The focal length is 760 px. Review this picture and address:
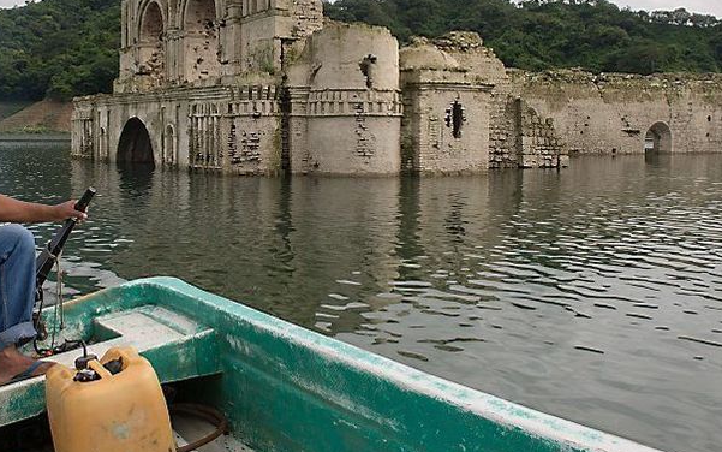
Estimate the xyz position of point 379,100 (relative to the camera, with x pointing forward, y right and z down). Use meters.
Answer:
(24.65, 0.55, -4.05)

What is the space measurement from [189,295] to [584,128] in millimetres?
39773

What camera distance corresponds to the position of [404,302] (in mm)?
9021

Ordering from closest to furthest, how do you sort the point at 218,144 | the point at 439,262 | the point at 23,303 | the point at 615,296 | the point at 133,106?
1. the point at 23,303
2. the point at 615,296
3. the point at 439,262
4. the point at 218,144
5. the point at 133,106

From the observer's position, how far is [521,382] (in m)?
6.57

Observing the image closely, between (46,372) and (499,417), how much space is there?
2186 mm

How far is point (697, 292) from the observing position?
9.79 metres

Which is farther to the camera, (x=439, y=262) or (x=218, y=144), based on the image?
(x=218, y=144)

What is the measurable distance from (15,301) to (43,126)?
3106 inches

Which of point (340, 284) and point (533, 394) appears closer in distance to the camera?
point (533, 394)

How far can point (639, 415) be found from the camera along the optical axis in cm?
602

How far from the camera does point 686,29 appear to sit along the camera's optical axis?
83.2 metres

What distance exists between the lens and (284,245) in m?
12.4

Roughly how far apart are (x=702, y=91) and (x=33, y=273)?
4788cm

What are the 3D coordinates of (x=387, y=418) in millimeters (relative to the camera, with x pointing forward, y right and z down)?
(3194, 100, 783)

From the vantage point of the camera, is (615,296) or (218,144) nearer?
(615,296)

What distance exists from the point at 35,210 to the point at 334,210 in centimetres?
1271

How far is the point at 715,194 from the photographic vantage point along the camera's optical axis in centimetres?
2209

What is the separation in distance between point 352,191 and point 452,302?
38.6 ft

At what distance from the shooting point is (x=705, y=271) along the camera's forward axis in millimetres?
11084

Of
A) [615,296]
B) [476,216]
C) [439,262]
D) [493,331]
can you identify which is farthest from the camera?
[476,216]

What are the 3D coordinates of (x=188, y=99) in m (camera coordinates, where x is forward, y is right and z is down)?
(26.59, -6.17, -4.52)

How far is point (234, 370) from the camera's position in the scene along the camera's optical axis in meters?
4.17
